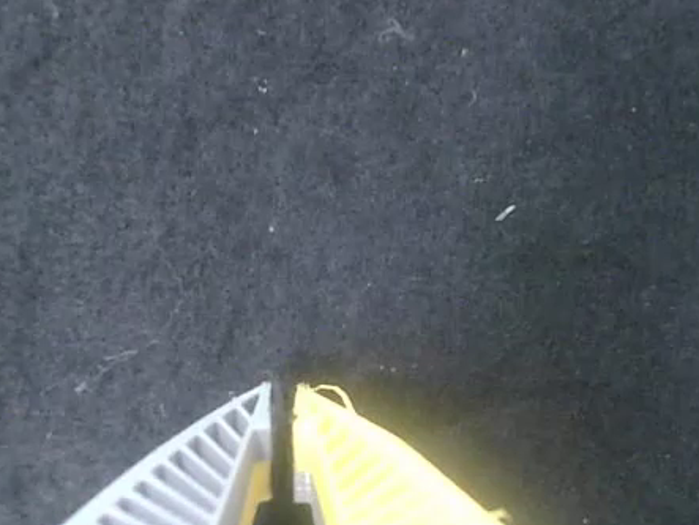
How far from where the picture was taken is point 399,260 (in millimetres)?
142

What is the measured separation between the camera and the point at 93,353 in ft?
0.461

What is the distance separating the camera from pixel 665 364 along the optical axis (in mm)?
142

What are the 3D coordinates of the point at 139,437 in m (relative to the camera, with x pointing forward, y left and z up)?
(0.139, 0.041, -0.034)

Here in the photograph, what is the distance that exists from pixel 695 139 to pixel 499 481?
0.259ft

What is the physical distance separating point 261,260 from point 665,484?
3.57 inches

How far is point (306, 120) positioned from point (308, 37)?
0.055 feet

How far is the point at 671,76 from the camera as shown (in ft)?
0.482

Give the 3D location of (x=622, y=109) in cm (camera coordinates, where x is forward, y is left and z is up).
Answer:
(14.6, -5.5, 3.1)

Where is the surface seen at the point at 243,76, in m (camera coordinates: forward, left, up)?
(0.146, 0.021, 0.037)

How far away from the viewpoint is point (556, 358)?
141mm

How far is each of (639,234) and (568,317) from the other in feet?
0.073

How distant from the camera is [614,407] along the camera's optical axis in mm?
140

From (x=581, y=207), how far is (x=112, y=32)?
10.0 centimetres

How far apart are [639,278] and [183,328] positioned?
9.1 centimetres

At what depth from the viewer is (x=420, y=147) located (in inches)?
5.68

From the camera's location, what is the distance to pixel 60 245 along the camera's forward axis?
0.467 feet

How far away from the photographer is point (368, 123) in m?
0.145
